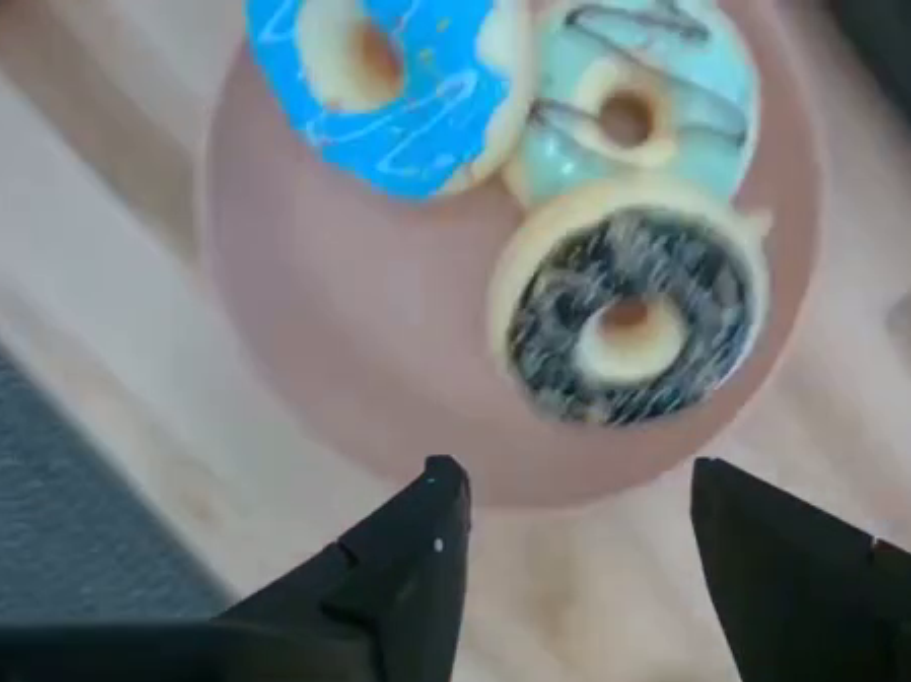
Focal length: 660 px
1. If fog creeps into the image from the top edge, which of the dark-sprinkled donut located at [629, 315] or the blue-iced donut located at [392, 82] is swallowed first?
the blue-iced donut
2. Explaining to a person looking back at the camera: is the dark-sprinkled donut located at [629, 315] on their left or right relative to the blue-iced donut located at [392, 82]?
left
3. Suppose each object is pasted where the other one was. Is the blue-iced donut located at [392, 82] now to the right or left of the pale mint donut located at [642, 106]?
right
4. Once the picture is rotated 180 degrees, which would have the smaller top-origin y pixel value, the dark-sprinkled donut located at [629, 315] or the pale mint donut located at [642, 106]?
the dark-sprinkled donut
5. Would the pale mint donut located at [642, 106] be left of centre in a horizontally flipped copy of this image?
yes
